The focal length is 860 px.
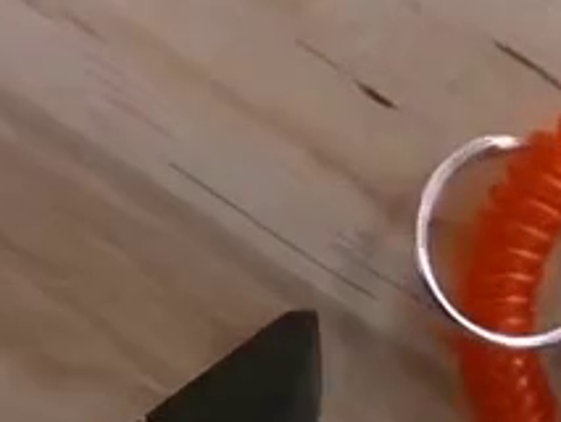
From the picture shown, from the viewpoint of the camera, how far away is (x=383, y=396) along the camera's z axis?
11.3cm

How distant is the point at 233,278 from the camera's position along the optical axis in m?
0.111

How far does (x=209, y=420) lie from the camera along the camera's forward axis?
0.075 metres

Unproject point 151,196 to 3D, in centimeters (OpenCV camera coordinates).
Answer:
(-1.5, -0.2, 10.9)

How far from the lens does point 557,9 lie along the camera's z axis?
0.316ft

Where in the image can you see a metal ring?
(517, 238)

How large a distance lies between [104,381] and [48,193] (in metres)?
0.026

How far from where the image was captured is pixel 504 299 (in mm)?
102

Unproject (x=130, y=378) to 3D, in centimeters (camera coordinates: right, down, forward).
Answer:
(-1.9, 2.2, 11.7)

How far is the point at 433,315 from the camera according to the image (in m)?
0.109

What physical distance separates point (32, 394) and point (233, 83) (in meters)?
0.050

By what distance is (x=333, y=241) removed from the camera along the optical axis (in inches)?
4.25

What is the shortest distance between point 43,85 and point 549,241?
0.208 ft

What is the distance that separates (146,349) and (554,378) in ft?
0.175

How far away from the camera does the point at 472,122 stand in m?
0.102
